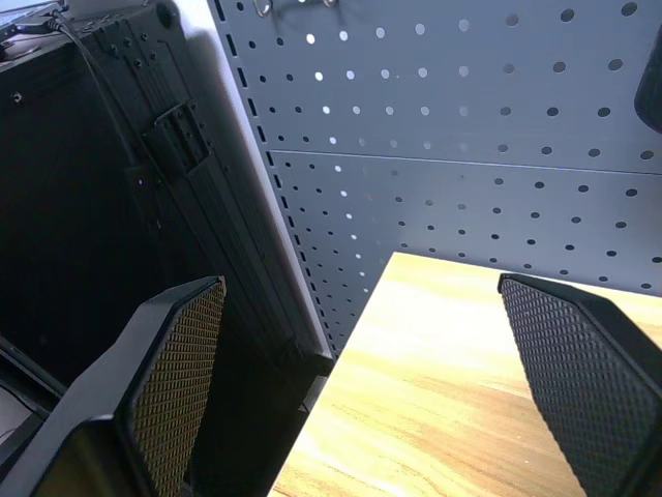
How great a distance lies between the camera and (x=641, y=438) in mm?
61

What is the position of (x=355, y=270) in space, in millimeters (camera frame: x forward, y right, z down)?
(452, 27, 22)

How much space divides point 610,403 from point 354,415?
21.9 centimetres

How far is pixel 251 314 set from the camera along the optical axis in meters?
0.714

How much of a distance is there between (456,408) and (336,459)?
0.080 m

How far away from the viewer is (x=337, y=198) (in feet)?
1.264

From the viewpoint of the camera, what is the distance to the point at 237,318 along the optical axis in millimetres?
678

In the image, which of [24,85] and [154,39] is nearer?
[24,85]

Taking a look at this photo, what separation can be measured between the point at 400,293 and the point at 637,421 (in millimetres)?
279

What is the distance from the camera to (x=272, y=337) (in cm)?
79.4

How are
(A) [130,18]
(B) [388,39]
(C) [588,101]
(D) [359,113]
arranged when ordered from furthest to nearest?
1. (A) [130,18]
2. (D) [359,113]
3. (B) [388,39]
4. (C) [588,101]

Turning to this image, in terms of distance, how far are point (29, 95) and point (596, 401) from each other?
1.448ft

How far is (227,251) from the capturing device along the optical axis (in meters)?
0.615

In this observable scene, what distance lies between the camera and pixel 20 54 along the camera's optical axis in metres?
0.349

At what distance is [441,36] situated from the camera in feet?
0.790

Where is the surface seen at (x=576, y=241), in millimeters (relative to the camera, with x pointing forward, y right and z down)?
(281, 170, -6)

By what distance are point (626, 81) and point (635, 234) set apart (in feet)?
0.323

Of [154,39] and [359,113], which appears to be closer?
[359,113]

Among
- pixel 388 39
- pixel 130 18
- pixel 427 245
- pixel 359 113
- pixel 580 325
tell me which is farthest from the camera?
pixel 130 18

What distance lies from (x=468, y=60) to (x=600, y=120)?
82 millimetres

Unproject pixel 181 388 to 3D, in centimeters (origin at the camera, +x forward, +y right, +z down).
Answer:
(7.5, -2.7, 2.5)

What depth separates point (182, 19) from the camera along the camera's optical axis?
1.533 feet
